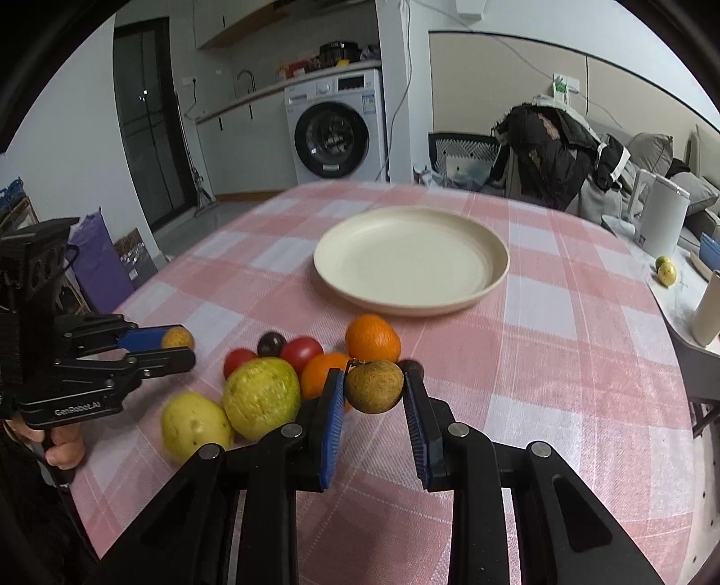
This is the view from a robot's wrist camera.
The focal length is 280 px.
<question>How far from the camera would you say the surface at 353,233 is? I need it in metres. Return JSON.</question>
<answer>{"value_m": 0.323}</answer>
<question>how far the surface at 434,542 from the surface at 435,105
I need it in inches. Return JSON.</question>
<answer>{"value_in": 79.4}</answer>
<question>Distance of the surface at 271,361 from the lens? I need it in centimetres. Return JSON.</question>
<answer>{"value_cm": 15.5}</answer>
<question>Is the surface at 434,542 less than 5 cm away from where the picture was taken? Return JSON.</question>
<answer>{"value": false}</answer>
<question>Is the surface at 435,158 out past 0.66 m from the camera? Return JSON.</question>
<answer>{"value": true}</answer>
